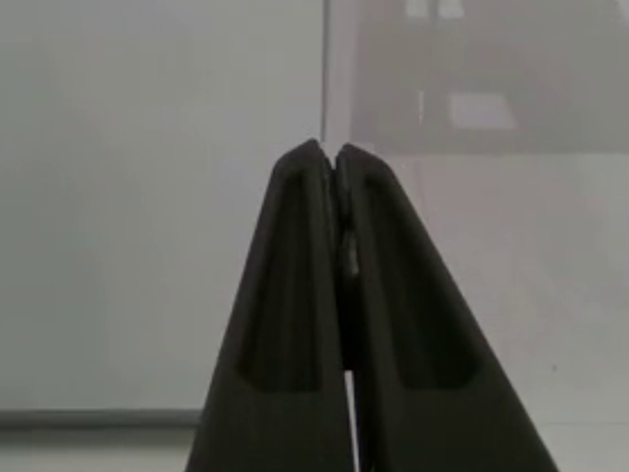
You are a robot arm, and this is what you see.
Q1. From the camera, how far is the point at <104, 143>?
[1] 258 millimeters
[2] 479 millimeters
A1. 2

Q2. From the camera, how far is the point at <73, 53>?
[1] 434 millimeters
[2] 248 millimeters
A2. 1

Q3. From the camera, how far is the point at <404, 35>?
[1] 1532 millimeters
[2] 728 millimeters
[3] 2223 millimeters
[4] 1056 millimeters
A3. 4

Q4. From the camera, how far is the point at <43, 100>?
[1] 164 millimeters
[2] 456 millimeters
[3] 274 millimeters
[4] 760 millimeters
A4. 2

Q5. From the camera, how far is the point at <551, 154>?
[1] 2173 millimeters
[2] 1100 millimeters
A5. 2

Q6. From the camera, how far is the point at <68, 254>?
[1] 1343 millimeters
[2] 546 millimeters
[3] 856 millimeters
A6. 2

